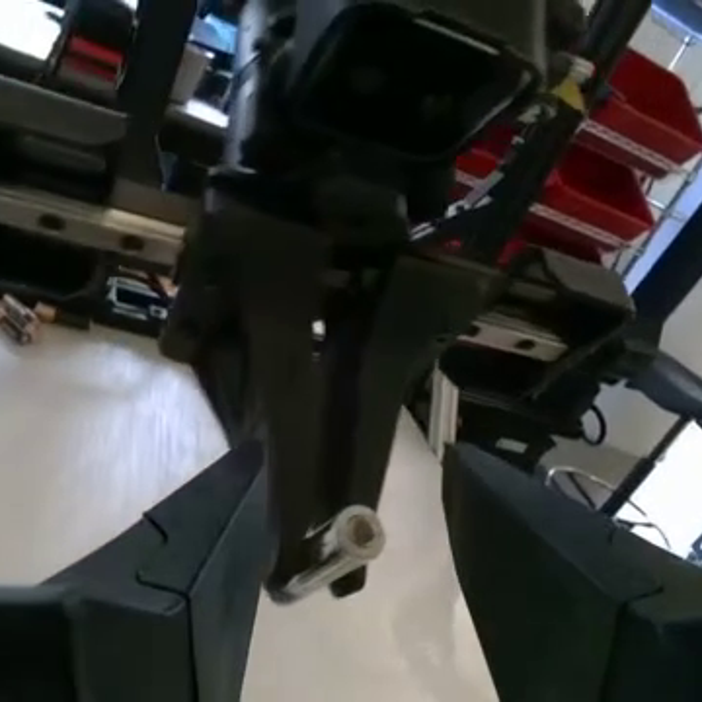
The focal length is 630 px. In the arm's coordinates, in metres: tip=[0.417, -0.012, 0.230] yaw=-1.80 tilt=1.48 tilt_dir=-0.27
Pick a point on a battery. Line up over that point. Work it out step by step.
Battery: at (330, 552)
Where the gripper would land: below the image
Offset right in the image ~ 0.009 m
Offset up in the image ~ 0.007 m
Image right, in the arm's axes = (cos(yaw), sin(yaw)) = (cos(-1.80), sin(-1.80)) = (-0.227, -0.974)
Image up, in the arm's axes = (-sin(yaw), cos(yaw)) = (0.974, -0.227)
Move = offset right * image right + offset up * image up = 0.009 * (-0.227, -0.974) + 0.007 * (0.974, -0.227) = (0.005, -0.010) m
New position = tip + move = (0.417, -0.012) + (0.005, -0.010) = (0.422, -0.022) m
Distance to move = sqrt(0.005**2 + (-0.010)**2) = 0.011 m
Lined up before moving (within 0.02 m)? 0.011 < 0.02, so yes
